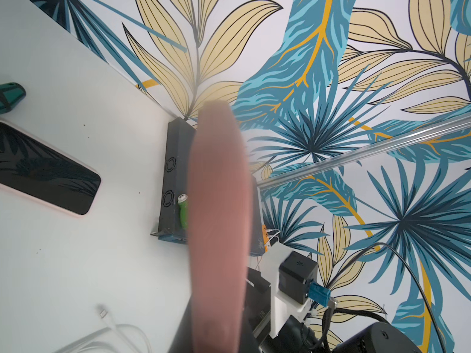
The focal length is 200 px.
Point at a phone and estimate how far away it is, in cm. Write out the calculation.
Location: (2, 154)
Edge pixels: (19, 191), (40, 141)
Size in the image = √((40 − 19)² + (191 − 141)²) = 54 px
True size ≈ 7.1 cm
Depth = focal length × true size / size in the image = 200 × 7.1 / 54 = 26.3 cm
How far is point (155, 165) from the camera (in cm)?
46.6
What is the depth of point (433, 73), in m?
0.514
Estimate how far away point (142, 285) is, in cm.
36.1
